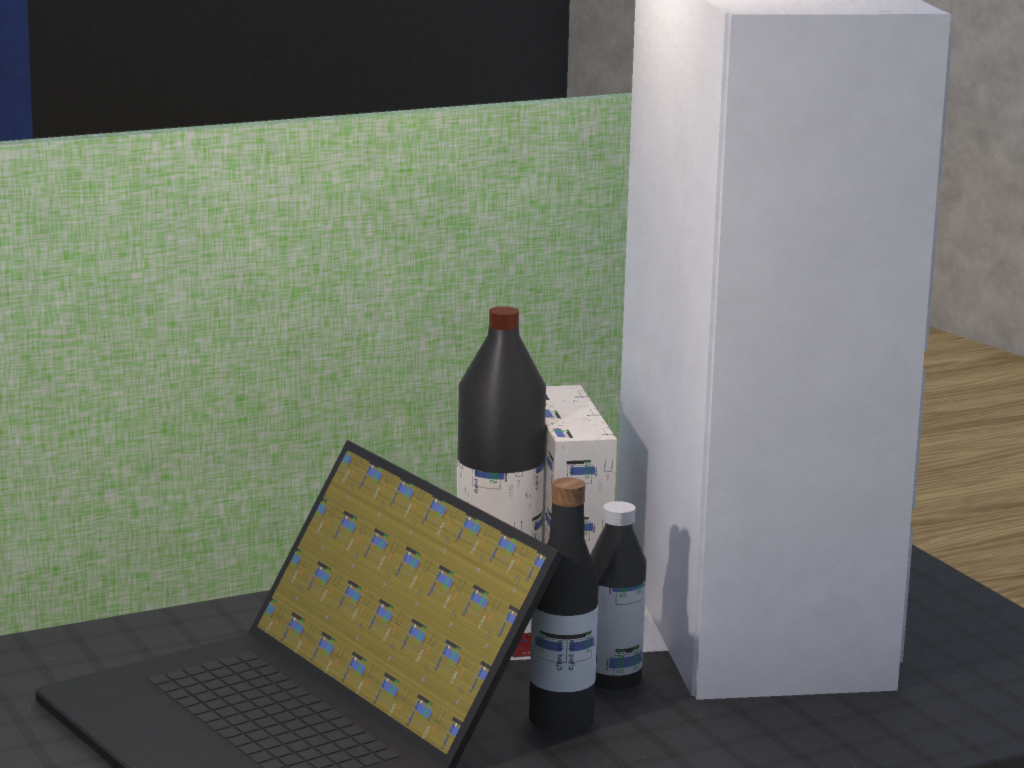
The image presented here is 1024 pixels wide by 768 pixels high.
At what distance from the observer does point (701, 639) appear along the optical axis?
7.285ft

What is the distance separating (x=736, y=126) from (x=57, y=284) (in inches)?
35.43

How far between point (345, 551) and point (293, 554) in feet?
0.255

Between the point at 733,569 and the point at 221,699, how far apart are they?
0.488 metres

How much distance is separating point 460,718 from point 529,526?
355 millimetres

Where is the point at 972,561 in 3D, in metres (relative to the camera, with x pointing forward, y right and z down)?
(4.358, 0.845, 0.326)

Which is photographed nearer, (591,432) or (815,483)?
(815,483)

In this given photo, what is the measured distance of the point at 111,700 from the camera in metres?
2.182

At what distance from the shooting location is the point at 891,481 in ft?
7.215

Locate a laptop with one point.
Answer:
[337, 642]

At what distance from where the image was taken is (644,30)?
2384 millimetres

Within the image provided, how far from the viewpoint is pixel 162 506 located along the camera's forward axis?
9.068 ft

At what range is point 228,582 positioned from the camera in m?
2.832

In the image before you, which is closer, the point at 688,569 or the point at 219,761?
the point at 219,761

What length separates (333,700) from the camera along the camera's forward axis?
219.2 centimetres

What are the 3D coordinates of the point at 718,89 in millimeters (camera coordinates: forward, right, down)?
(2079, 181, -258)

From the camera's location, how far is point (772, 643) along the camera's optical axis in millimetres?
2233

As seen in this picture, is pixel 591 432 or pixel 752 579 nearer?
pixel 752 579
